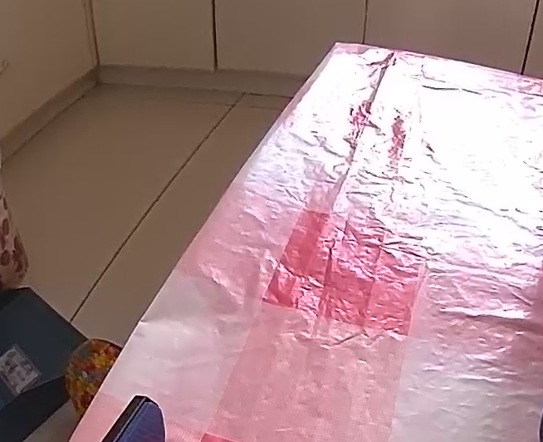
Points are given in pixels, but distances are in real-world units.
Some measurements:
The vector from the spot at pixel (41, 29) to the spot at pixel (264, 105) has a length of 606 mm.
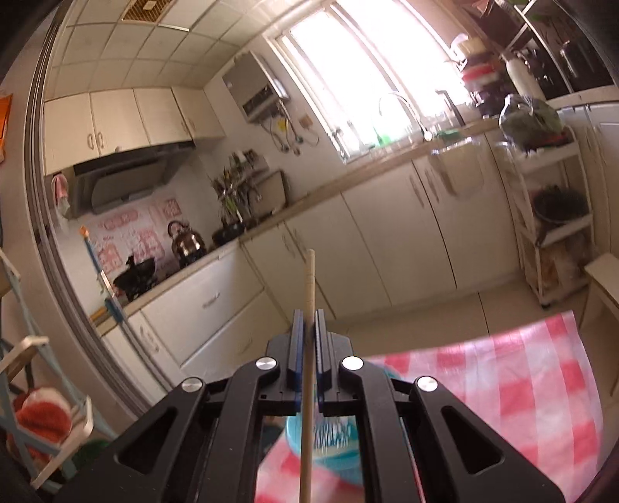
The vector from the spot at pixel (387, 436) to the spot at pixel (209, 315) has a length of 1286 mm.
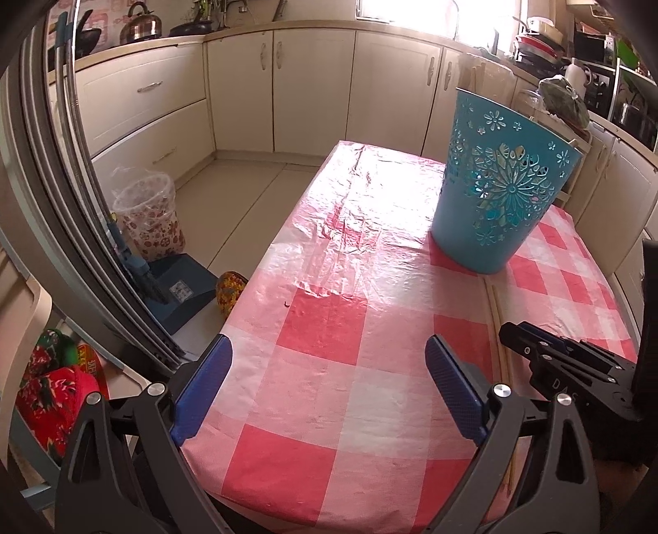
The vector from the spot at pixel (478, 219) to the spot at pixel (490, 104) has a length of 101 mm.
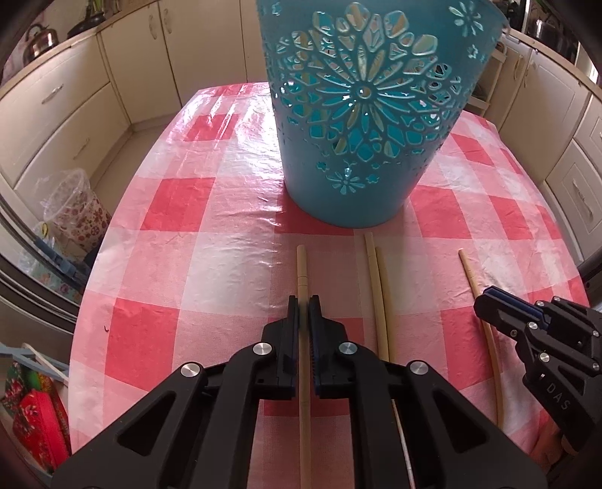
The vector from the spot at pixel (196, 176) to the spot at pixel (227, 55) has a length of 995 mm.
